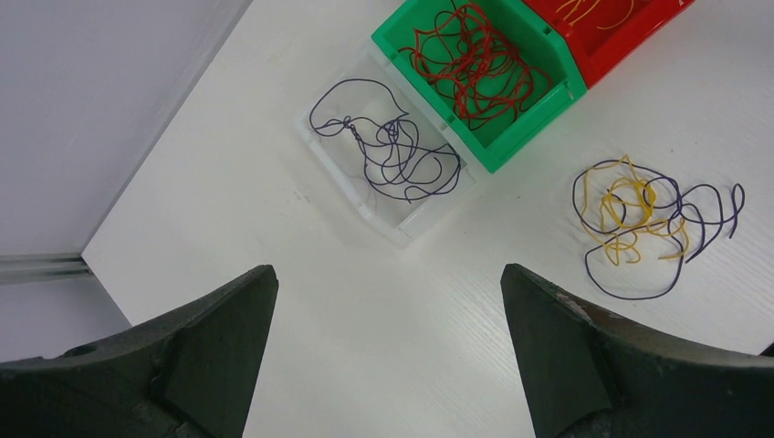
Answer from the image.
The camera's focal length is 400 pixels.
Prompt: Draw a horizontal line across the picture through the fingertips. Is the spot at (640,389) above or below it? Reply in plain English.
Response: The spot at (640,389) appears below the fingertips in the picture.

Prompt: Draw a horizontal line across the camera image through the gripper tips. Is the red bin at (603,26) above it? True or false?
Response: True.

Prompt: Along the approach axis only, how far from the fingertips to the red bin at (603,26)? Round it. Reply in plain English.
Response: To be level with the red bin at (603,26), the gripper must still advance 13in.

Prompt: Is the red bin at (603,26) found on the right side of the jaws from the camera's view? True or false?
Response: True

